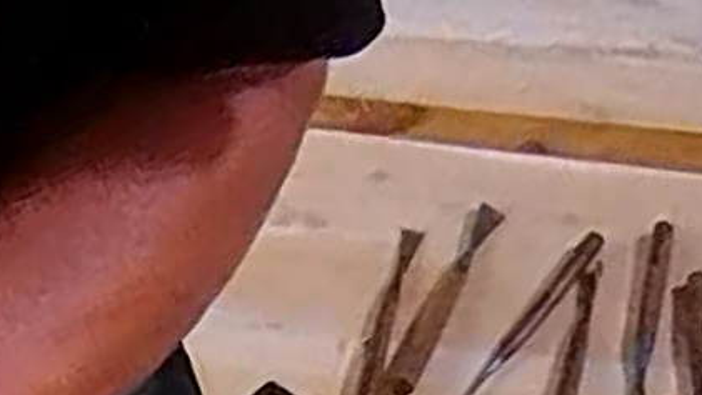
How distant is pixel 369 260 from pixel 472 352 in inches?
5.48

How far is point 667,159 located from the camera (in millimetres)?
1299

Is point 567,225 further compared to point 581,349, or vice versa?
point 567,225

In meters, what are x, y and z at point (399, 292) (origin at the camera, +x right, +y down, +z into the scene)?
(0.042, 0.083, 1.083)

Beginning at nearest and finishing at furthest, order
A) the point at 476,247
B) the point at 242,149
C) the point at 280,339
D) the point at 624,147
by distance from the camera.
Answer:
1. the point at 242,149
2. the point at 280,339
3. the point at 476,247
4. the point at 624,147

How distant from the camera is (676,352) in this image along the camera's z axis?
3.436 feet

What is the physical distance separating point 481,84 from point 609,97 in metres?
0.138

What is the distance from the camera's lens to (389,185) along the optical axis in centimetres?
120.0

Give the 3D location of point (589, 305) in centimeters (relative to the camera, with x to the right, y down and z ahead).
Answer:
(20.3, 9.3, 108.3)

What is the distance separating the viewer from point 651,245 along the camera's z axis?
117.3 cm

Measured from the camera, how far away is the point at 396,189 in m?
1.196

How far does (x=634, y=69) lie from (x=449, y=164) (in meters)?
0.284

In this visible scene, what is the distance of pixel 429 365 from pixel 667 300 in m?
0.232

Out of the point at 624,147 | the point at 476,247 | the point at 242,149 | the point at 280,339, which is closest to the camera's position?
the point at 242,149

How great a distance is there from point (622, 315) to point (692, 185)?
225 millimetres

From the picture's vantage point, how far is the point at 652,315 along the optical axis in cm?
109.5

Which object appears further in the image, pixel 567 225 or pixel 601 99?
pixel 601 99

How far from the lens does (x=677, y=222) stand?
121.7cm

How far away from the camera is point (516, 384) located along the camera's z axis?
100.5 cm

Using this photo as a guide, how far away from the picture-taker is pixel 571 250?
45.04 inches

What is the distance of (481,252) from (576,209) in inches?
4.73

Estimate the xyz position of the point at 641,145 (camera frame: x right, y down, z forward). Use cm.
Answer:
(29.9, -5.3, 132.3)
